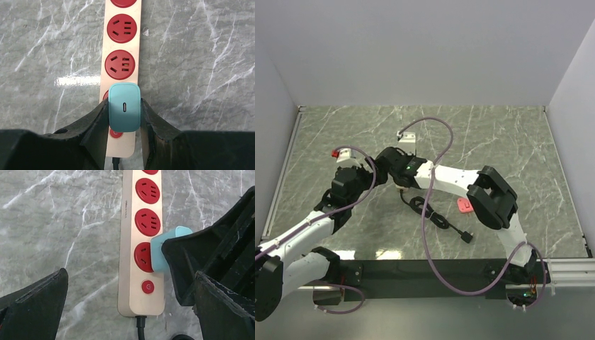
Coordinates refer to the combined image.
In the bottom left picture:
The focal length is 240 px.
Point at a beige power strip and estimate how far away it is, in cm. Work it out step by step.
Location: (140, 186)
Edge pixels: (121, 224), (161, 224)
Apparent size = 161 − 121 = 40 px
True size ≈ 5.1 cm
Depth = focal length × true size / apparent size = 240 × 5.1 / 40 = 30.6 cm
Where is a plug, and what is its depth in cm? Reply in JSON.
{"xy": [158, 257], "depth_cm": 25.6}
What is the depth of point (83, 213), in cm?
28.7
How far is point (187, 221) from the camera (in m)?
0.38
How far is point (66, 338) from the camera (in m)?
0.24
